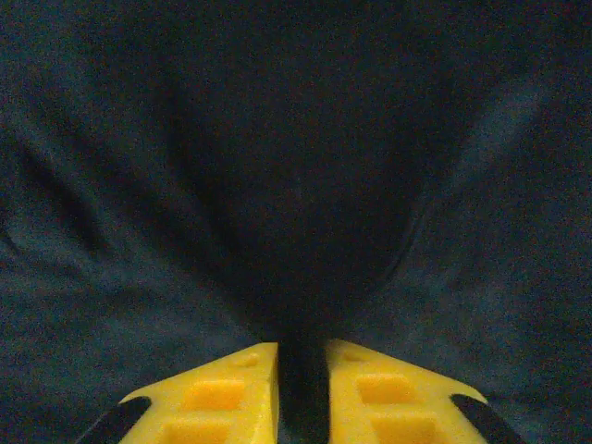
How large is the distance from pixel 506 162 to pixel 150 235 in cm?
12.3

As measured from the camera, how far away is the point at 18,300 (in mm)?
121

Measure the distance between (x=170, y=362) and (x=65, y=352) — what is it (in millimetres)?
39

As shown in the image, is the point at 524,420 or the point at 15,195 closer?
the point at 15,195

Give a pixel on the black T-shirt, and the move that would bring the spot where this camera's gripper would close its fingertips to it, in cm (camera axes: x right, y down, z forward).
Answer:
[296,166], offset (-0.1, -5.3, 2.4)

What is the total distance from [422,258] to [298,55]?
0.078 m

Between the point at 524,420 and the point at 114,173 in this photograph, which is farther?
the point at 524,420

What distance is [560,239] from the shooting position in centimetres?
12.4

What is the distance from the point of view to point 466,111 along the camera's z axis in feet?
0.385

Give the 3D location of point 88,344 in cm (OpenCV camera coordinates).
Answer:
(-7.6, 4.4, 13.0)

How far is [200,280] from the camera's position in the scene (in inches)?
4.95

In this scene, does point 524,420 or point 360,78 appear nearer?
point 360,78

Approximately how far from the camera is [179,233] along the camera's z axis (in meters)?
0.122

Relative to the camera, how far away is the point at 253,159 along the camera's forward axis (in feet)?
0.384

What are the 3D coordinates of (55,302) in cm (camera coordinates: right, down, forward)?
(-8.4, 2.8, 12.4)

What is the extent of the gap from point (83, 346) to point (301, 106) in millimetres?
115

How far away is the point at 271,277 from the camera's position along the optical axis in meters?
0.123

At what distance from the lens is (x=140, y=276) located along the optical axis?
4.89 inches
